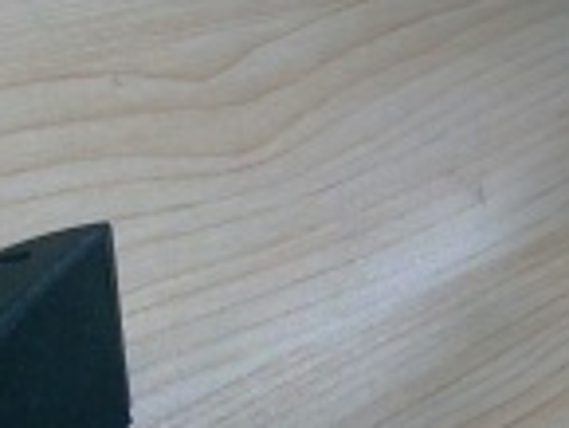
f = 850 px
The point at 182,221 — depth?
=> approx. 6.5 in
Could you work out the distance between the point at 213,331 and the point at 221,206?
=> approx. 1.2 in
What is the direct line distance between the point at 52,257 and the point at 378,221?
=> approx. 3.5 in
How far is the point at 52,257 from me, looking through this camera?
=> approx. 3.5 in
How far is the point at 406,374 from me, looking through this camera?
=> approx. 5.7 in
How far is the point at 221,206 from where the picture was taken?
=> approx. 6.7 in
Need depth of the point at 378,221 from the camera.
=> approx. 6.7 in
